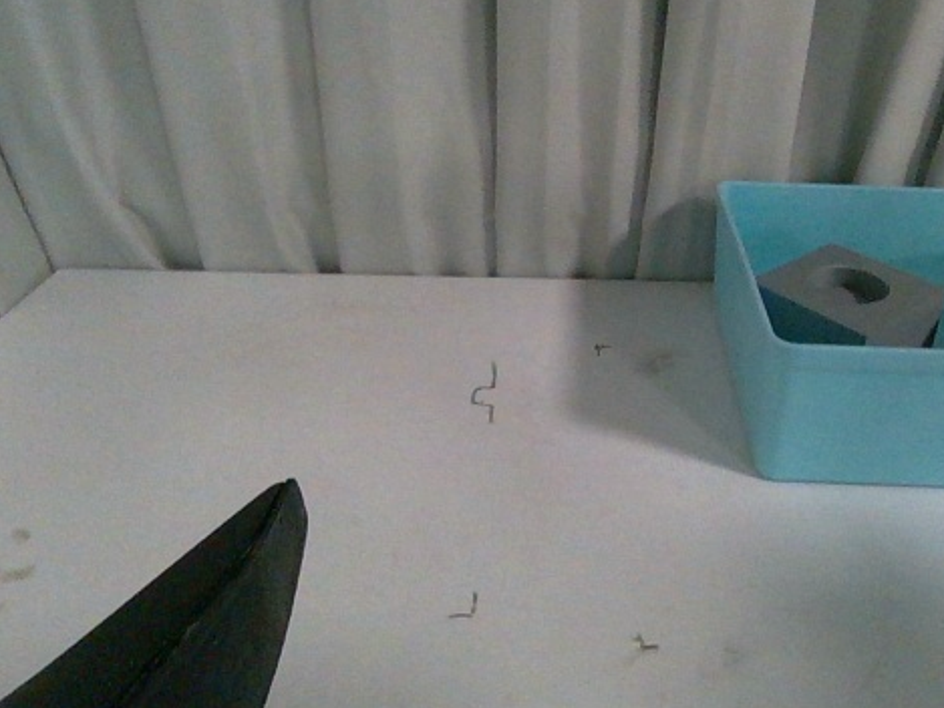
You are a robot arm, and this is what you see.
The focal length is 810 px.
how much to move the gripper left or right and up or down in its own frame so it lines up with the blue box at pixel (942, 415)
21.2 cm to the right and 19.6 cm down
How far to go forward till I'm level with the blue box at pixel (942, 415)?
27.9 cm
